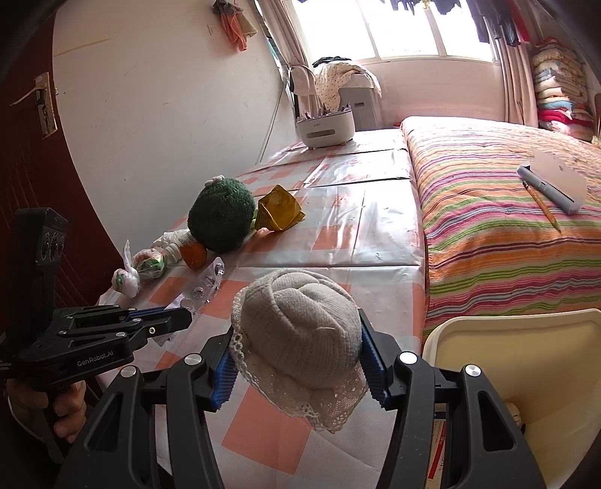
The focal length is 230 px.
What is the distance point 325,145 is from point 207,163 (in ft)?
1.618

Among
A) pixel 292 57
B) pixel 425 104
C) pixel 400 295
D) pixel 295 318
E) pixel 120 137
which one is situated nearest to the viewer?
pixel 295 318

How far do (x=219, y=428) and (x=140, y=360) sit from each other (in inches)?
5.44

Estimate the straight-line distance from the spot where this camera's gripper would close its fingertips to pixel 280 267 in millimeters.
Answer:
139

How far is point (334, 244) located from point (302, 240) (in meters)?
0.047

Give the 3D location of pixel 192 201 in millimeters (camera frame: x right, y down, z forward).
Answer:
(-420, -213, 815)

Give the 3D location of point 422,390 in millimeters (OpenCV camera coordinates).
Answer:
(38, 42, 56)

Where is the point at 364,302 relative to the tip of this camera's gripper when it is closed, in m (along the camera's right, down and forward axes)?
(0.054, 0.003, 0.060)

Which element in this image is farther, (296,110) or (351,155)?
(296,110)

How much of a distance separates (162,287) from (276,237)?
7.51 inches

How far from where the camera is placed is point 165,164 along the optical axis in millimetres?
683

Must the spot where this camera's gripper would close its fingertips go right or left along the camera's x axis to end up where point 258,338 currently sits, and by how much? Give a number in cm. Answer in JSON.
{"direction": "left", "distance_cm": 1.7}

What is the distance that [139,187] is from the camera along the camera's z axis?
602 mm

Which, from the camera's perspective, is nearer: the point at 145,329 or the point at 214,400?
the point at 214,400

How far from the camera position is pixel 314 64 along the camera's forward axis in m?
1.654

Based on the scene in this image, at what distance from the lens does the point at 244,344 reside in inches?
3.45

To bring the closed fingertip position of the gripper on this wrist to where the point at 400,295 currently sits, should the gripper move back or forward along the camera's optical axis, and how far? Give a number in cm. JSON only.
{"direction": "forward", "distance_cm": 5.3}

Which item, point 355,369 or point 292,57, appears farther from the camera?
point 292,57

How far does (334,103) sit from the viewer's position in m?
1.716

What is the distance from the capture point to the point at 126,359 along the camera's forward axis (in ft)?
0.330

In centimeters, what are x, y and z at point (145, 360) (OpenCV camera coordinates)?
(-16.9, 11.4, 19.1)

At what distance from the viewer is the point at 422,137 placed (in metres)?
0.666

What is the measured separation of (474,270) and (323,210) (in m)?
0.236

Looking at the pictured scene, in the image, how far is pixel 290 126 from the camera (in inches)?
57.57

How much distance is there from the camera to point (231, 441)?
115 millimetres

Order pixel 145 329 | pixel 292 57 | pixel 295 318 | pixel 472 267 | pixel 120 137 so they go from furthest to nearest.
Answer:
1. pixel 292 57
2. pixel 120 137
3. pixel 472 267
4. pixel 145 329
5. pixel 295 318

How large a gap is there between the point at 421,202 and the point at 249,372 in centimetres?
41.7
